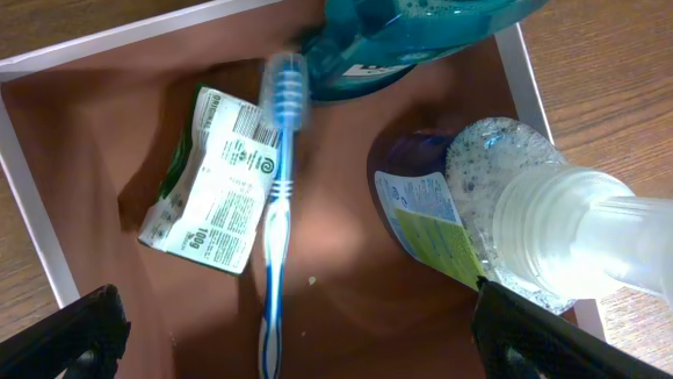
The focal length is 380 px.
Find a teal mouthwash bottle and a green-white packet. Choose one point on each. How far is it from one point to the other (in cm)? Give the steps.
Teal mouthwash bottle: pixel (429, 19), depth ≈ 10.1 cm
Green-white packet: pixel (215, 181), depth ≈ 18.8 cm
Offset across the image ≈ 9.1 cm
Depth offset = 18.8 − 10.1 = 8.7 cm
Total distance = √(offset across the image² + depth offset²) = √(9.1² + 8.7²) = 12.6 cm
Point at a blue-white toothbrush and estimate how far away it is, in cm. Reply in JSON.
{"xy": [277, 216], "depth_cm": 19.9}
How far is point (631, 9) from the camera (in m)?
0.268
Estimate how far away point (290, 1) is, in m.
0.149
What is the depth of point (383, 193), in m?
0.213
